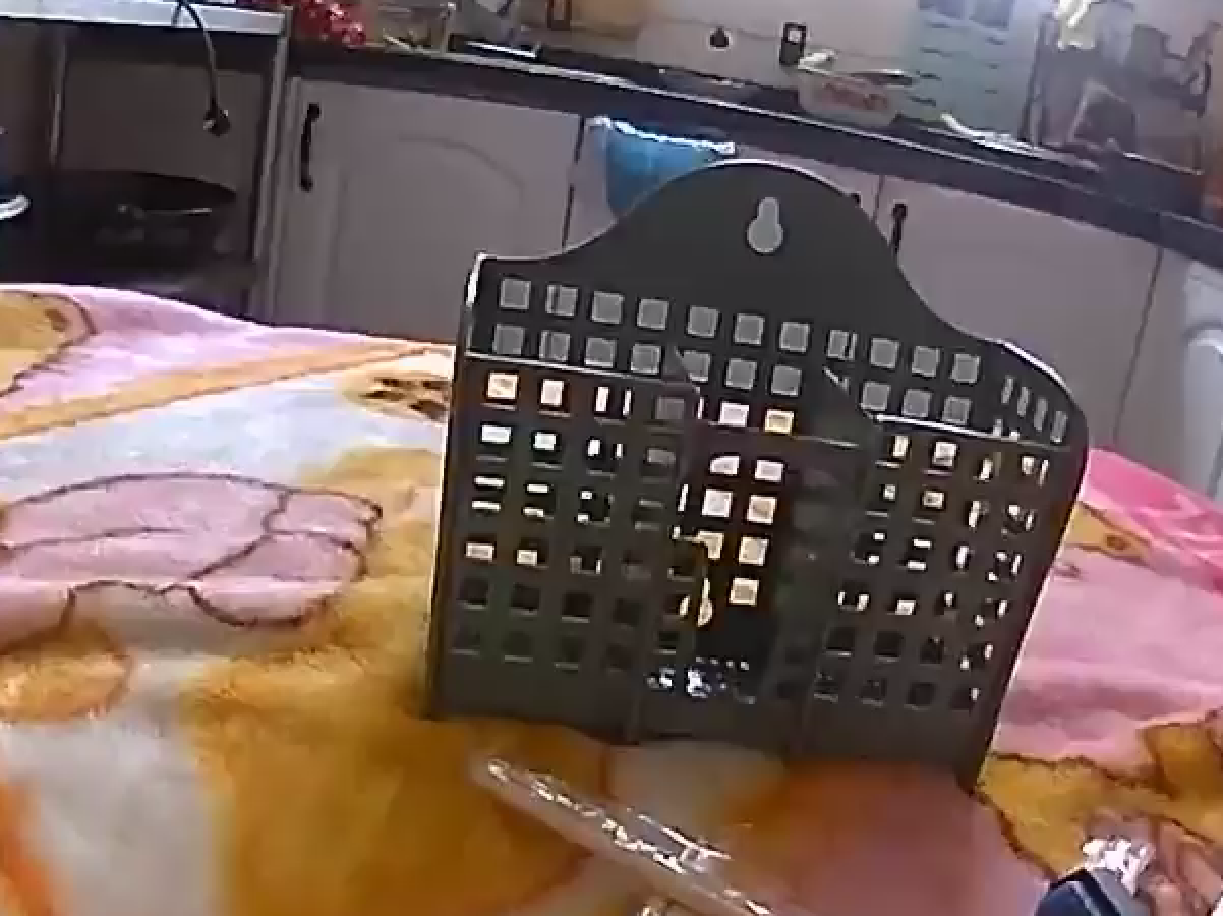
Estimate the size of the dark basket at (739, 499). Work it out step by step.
Real span ≈ 17.5 cm
Edge pixels: (734, 741), (796, 174)
Span in pixels = √((796 − 734)² + (741 − 174)²) = 570 px
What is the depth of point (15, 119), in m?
1.652
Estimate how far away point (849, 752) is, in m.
0.366
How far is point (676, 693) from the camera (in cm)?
35.7
